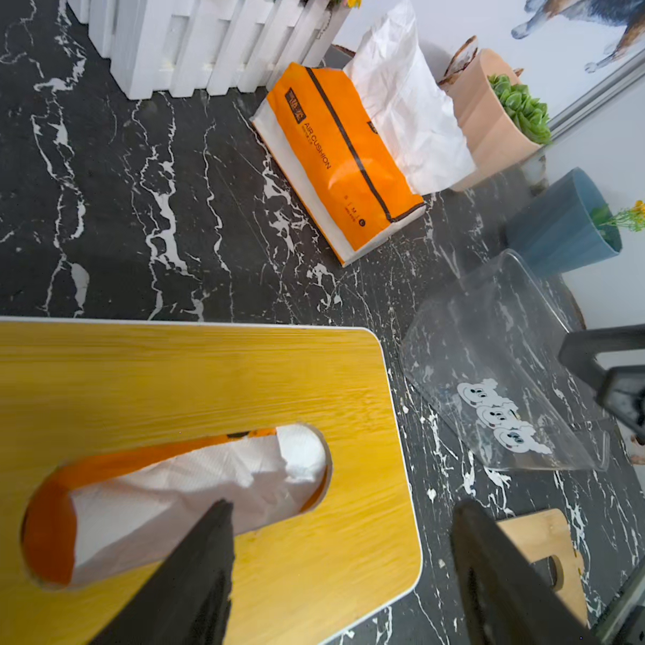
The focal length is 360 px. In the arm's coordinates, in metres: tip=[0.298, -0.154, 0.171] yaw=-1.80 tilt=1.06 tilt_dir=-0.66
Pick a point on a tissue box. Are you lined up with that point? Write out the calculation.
Tissue box: pixel (124, 380)
Spot straight below the gripper: (243, 513)
Gap right in the picture ≈ -0.053 m
Gap up in the picture ≈ 0.043 m
Picture right, in the arm's axes = (cos(yaw), sin(yaw)) = (cos(-1.80), sin(-1.80)) = (-0.227, -0.974)
Picture up, in the arm's axes = (-sin(yaw), cos(yaw)) = (0.974, -0.227)
Move = gap right · picture right + gap up · picture up = -0.053 · (-0.227, -0.974) + 0.043 · (0.974, -0.227) = (0.054, 0.042) m
Target = tip + move = (0.298, -0.154) + (0.054, 0.042) = (0.352, -0.112) m
Distance to move = √(0.054² + 0.042²) = 0.068 m
Lined up (within 0.02 m)? 0.068 ≥ 0.02, so no
